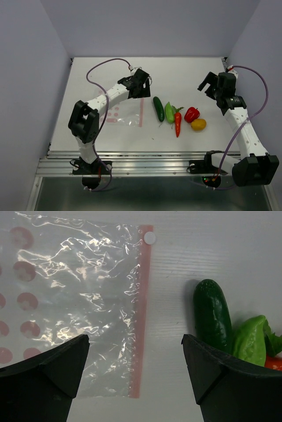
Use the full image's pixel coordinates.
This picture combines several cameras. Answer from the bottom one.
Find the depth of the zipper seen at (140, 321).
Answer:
25.8 centimeters
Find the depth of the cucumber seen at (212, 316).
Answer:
23.0 centimeters
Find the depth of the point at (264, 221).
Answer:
24.4 centimeters
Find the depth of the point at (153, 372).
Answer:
28.2 centimeters
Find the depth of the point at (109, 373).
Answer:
27.3 centimeters
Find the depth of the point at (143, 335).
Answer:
26.5 centimeters
